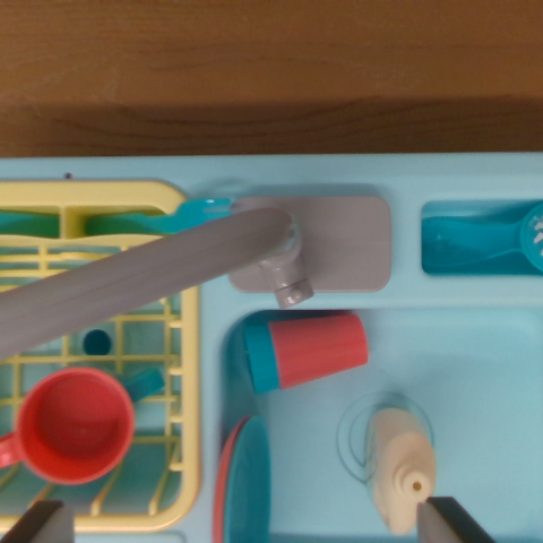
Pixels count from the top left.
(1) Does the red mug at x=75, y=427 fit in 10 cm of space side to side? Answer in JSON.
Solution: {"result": true}
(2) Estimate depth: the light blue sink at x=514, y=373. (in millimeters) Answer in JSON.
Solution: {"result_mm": 427}
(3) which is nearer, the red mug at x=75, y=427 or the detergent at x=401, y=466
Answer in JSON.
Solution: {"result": "detergent"}
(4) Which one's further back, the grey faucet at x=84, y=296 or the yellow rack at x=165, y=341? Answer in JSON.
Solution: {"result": "yellow rack"}
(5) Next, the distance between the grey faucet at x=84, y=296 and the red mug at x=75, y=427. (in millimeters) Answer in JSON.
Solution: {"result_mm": 223}
